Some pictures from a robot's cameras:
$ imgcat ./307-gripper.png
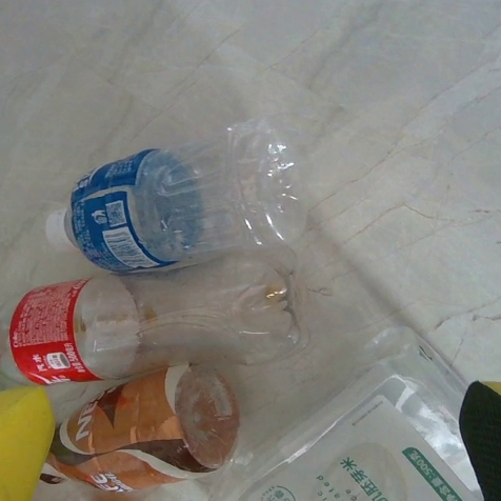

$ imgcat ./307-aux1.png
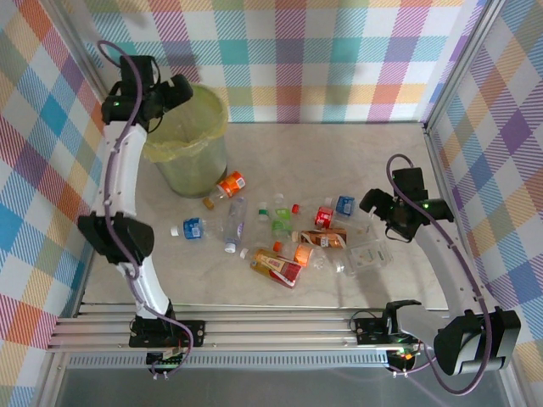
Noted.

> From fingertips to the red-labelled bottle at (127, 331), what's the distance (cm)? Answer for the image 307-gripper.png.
14.9cm
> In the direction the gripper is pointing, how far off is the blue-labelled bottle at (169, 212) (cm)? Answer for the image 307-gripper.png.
11.7cm
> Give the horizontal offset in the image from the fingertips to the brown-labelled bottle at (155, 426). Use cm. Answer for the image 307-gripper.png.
left: 4.9cm
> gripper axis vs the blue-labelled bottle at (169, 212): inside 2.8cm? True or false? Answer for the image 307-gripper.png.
false
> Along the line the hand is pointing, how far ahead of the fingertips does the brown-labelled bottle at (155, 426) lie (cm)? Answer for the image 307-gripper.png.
7.7cm
